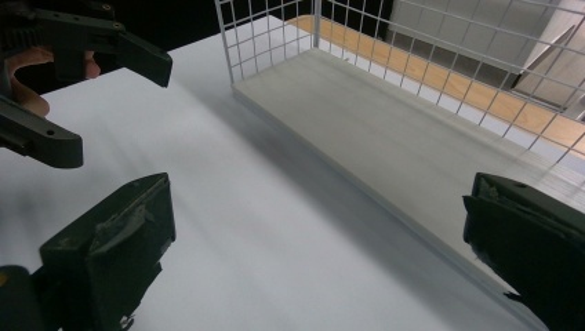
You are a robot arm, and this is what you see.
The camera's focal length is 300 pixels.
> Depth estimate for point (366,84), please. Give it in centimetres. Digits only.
38.2
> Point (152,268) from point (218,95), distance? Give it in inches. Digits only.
13.8
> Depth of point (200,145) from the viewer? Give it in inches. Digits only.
13.2
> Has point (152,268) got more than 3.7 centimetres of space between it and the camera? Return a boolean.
True
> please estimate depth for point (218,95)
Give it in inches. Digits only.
15.7
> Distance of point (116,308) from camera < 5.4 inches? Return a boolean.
True
